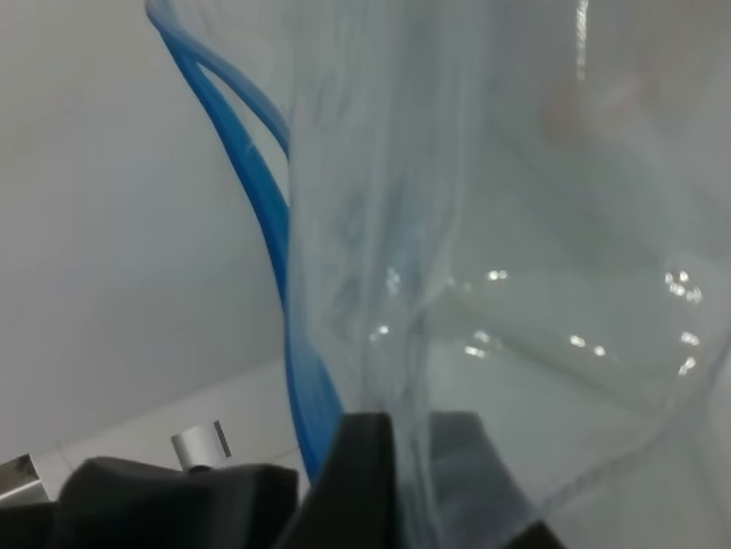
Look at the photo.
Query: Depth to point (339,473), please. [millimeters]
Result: ~100 mm.
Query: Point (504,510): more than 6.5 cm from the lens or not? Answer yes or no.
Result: Yes.
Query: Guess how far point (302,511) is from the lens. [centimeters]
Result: ~9.3 cm.
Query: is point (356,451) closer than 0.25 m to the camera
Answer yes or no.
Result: Yes.
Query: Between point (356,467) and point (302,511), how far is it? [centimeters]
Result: ~0.9 cm.
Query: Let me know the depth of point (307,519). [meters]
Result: ~0.092 m.
